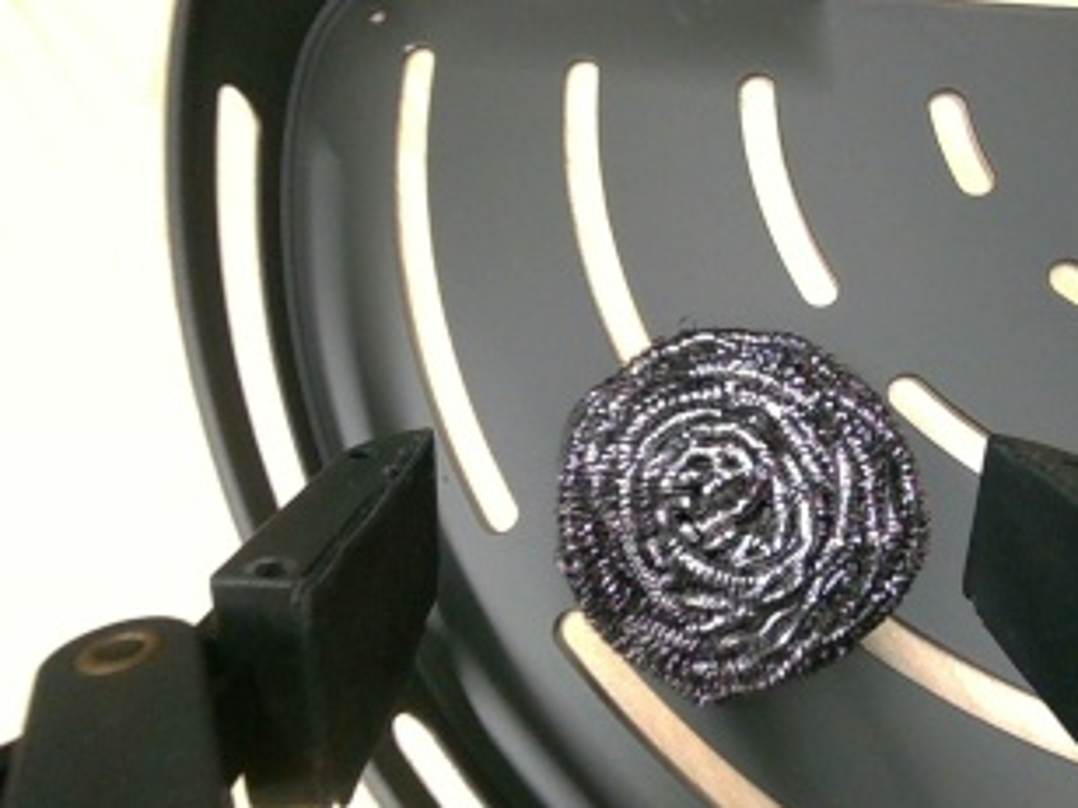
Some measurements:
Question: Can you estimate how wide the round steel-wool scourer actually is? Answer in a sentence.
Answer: The breadth of the round steel-wool scourer is about 5.5 centimeters.

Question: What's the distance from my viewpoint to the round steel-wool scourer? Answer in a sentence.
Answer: The z-distance from the camera to the round steel-wool scourer is 11.2 centimeters.

